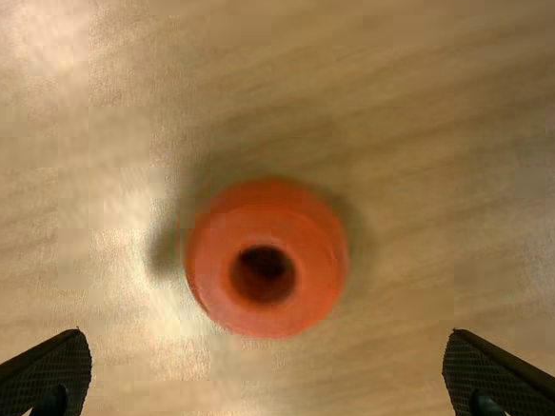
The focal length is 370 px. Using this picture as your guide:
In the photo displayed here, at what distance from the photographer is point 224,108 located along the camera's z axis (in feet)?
0.33

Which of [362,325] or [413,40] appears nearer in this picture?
[413,40]

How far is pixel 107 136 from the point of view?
0.10 metres

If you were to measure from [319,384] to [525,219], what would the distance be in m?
0.08

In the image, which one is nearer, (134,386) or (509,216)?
(509,216)

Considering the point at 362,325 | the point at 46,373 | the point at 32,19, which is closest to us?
the point at 46,373

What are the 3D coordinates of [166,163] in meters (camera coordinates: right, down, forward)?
(-0.032, -0.013, 0.106)

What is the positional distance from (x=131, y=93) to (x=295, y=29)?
47 mm

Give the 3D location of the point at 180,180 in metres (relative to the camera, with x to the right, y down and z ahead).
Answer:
(-0.028, -0.008, 0.108)

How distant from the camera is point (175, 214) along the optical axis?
0.364 feet

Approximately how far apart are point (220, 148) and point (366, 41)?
0.155 ft

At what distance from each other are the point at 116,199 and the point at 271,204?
0.05 m

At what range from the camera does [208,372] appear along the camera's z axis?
128 mm

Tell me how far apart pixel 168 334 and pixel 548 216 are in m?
0.12

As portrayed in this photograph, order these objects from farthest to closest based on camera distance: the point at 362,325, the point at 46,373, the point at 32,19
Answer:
the point at 362,325 > the point at 32,19 > the point at 46,373

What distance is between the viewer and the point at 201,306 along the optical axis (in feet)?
0.32

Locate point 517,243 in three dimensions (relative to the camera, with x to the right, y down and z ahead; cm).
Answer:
(7.0, 1.0, 10.9)

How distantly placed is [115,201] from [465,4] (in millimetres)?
108

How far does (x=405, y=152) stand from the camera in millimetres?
103

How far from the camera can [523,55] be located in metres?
0.09

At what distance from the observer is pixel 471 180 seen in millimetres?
104

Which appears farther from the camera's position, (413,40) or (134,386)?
(134,386)

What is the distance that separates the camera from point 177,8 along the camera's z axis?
0.09 m
